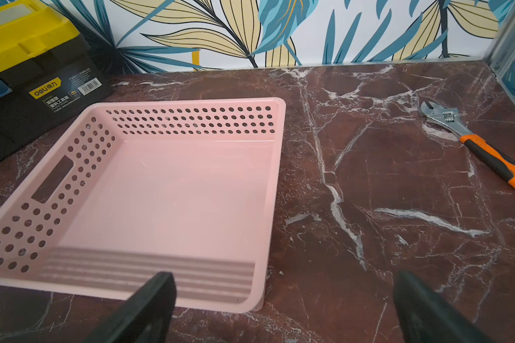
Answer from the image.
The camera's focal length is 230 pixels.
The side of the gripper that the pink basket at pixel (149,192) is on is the left.
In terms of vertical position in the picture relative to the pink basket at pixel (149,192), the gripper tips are further down.
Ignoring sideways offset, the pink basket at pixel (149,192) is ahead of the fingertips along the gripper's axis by 241 millimetres.
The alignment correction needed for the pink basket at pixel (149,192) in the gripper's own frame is 216 millimetres left and 133 millimetres down.
